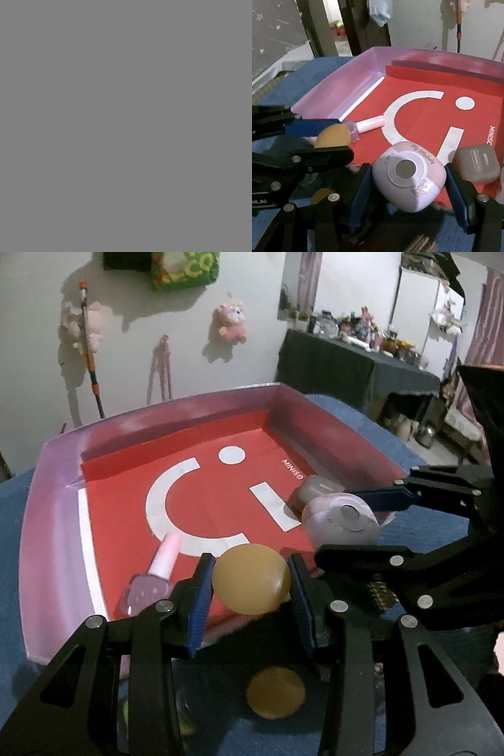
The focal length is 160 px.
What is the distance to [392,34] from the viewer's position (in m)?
1.384

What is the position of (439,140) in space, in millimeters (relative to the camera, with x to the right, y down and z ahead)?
(82, 20, 206)

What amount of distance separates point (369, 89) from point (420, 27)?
118.6 centimetres

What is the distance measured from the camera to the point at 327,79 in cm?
27.2

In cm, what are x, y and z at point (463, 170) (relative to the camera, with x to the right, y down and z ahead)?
(8.9, 4.8, 14.9)

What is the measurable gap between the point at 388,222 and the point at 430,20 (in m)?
1.382

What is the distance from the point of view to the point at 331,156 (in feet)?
0.406

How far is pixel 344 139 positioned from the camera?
0.139 metres

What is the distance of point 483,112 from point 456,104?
4.8cm

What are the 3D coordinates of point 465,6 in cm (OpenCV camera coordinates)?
(53.2, -80.8, 73.9)

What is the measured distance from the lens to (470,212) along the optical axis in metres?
0.061

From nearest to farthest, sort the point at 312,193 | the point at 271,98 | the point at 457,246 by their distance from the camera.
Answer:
the point at 457,246, the point at 312,193, the point at 271,98

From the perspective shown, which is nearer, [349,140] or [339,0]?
[349,140]

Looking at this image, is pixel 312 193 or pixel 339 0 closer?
pixel 312 193

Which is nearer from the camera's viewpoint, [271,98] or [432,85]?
[432,85]

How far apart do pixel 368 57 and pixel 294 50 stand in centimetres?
63.9

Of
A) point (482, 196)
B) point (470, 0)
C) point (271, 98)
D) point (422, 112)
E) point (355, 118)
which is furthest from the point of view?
point (470, 0)

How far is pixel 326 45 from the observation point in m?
2.201

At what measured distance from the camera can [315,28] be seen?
1919 mm

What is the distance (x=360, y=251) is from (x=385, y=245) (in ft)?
0.090

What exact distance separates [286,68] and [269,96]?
298mm

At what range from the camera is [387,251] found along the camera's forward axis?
0.129 metres

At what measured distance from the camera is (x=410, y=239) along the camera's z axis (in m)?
0.133
